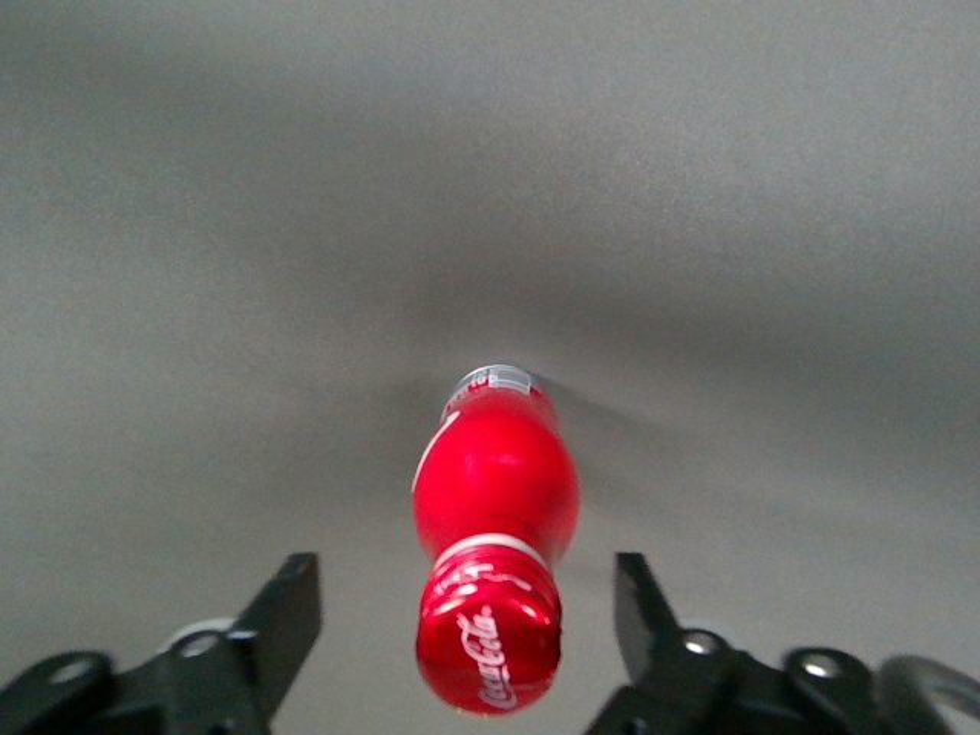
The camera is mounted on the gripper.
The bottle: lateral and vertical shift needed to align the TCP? 0.9cm right, 2.7cm up
